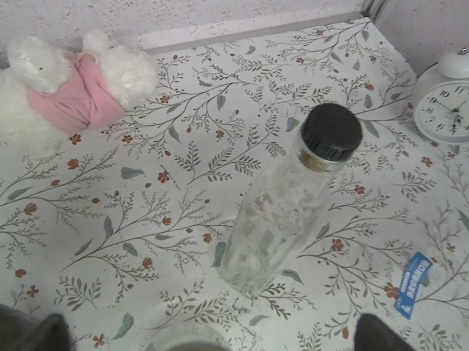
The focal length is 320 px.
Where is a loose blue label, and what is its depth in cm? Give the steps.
Position in the image: (413, 285)
Endpoints: (400, 313), (423, 254)
Size in the image = √((423 - 400)² + (313 - 254)²) = 63 px
Physical size ≈ 7.5 cm
Distance from the camera = focal length × physical size / size in the image = 320 × 7.5 / 63 = 38.1 cm
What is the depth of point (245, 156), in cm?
45.7
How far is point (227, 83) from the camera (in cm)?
52.8
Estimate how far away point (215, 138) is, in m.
0.470
